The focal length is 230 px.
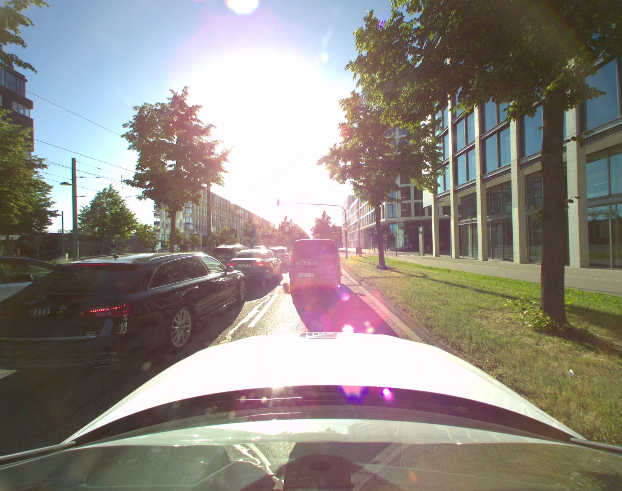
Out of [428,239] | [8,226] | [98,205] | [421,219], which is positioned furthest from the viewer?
[428,239]

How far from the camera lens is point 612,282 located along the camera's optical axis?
27.7 feet

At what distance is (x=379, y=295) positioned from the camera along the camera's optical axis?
666cm

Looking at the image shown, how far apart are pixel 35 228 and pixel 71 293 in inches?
1404

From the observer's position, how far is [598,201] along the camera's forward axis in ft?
44.1

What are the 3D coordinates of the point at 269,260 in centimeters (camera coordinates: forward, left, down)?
(967, 190, 68)

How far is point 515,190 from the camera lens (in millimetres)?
16892

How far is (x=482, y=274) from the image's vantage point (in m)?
12.0

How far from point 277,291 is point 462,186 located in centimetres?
2339

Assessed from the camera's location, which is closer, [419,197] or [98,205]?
[98,205]

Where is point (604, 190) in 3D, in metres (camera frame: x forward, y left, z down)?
(13.60, -16.92, -3.08)

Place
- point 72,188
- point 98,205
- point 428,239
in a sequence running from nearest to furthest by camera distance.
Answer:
1. point 72,188
2. point 98,205
3. point 428,239

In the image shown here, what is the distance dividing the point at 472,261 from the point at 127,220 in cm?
3251

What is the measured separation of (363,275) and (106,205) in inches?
1592

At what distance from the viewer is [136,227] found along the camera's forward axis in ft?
76.2

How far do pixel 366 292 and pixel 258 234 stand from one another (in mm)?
74691

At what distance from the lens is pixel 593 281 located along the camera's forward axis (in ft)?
29.0

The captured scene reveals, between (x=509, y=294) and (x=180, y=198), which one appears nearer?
(x=509, y=294)

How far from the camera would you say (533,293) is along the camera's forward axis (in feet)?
21.0

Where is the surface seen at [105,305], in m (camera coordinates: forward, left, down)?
(2.60, 2.34, 0.67)

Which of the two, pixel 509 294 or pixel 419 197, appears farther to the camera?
pixel 419 197

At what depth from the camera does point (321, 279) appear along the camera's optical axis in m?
7.63

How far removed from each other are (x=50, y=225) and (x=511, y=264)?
45.9 metres
